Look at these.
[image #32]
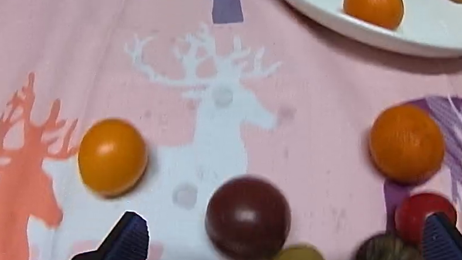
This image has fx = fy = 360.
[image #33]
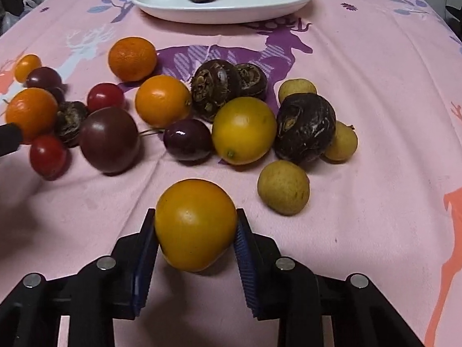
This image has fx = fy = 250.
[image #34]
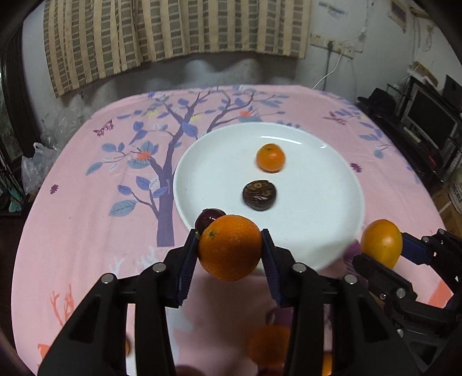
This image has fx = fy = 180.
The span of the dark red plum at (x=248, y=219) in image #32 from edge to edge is 37 millimetres.
